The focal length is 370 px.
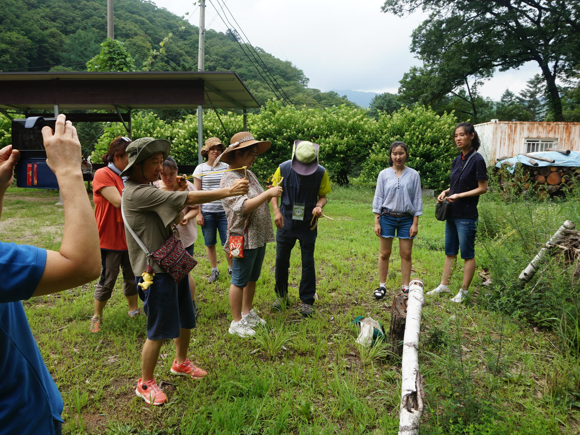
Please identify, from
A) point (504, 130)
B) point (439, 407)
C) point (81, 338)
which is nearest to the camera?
point (439, 407)

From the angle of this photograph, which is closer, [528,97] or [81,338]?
[81,338]

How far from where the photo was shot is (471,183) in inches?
178

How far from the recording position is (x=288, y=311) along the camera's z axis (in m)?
4.48

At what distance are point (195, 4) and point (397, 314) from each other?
13822 millimetres

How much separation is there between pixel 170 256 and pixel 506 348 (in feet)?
9.55

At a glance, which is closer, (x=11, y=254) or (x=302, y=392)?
(x=11, y=254)

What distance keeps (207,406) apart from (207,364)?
2.01 feet

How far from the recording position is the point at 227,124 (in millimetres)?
16299

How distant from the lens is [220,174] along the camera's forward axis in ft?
17.4

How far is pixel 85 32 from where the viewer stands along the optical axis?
39755 millimetres

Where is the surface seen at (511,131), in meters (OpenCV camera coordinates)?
(10.35, -4.02, 17.65)

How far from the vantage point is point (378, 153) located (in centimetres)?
1663

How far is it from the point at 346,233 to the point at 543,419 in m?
6.38

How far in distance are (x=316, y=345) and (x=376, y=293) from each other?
1.58 meters

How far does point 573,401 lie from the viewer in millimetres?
2794

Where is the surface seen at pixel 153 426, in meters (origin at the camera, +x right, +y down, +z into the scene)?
(-0.96, 1.47, 2.62)

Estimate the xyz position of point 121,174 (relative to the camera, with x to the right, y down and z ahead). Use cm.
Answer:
(-119, -31, 262)

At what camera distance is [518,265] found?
4.45m

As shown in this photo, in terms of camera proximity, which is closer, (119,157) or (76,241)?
(76,241)

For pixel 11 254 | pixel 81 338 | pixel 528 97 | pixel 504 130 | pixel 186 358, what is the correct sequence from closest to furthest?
pixel 11 254 → pixel 186 358 → pixel 81 338 → pixel 504 130 → pixel 528 97

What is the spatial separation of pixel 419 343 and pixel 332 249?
13.7 ft

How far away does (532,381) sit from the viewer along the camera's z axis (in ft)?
9.73
